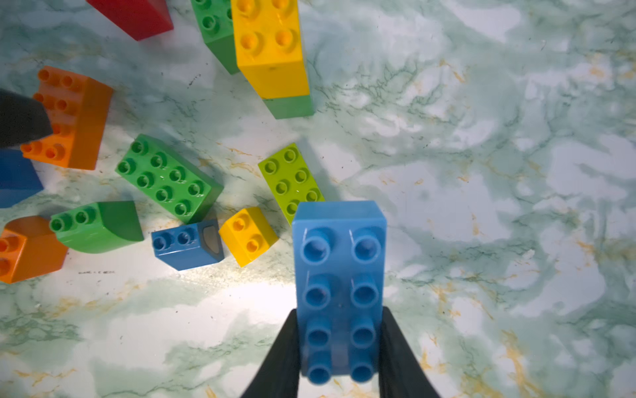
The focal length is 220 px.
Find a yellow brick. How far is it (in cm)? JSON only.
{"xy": [266, 21], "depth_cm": 10.7}
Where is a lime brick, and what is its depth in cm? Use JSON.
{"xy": [288, 176], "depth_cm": 16.4}
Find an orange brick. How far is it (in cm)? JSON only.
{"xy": [74, 97], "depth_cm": 15.9}
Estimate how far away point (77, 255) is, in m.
0.177
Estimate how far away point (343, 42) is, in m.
0.185
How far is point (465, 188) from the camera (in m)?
0.188
